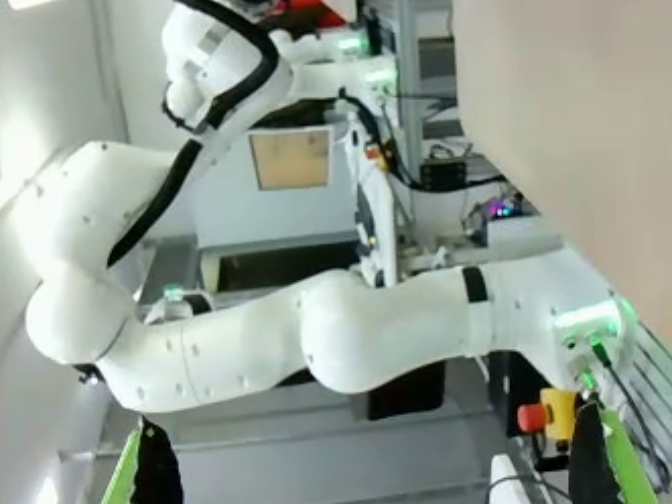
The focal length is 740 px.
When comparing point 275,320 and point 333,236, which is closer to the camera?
point 275,320

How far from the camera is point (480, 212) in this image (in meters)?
2.521

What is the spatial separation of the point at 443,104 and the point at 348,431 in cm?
229.8

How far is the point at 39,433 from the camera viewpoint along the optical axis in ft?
11.467

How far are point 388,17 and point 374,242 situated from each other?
871mm

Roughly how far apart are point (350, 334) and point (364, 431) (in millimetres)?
3381

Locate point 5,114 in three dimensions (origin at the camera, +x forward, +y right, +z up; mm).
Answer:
(3511, -1701, 686)

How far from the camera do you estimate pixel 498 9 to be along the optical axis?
776mm

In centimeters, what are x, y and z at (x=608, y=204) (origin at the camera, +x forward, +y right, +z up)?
(56.5, 21.7, 3.6)

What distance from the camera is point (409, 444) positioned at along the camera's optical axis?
3.983 meters

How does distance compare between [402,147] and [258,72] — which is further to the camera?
[402,147]

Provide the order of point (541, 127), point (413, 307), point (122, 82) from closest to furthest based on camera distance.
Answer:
point (541, 127), point (413, 307), point (122, 82)

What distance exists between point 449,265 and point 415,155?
0.400 m

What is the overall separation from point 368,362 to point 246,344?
143mm

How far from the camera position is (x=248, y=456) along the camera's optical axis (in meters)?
3.937

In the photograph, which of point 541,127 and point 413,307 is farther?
point 413,307

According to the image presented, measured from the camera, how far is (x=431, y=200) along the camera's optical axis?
2.502m

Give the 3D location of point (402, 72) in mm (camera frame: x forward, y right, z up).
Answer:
(2189, 202, 541)

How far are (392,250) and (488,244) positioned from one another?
32.3 cm

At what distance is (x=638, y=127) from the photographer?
49.5 cm

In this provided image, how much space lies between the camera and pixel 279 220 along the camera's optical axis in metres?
5.901

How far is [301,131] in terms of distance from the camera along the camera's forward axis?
3200mm

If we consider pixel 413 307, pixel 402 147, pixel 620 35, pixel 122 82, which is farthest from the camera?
pixel 122 82
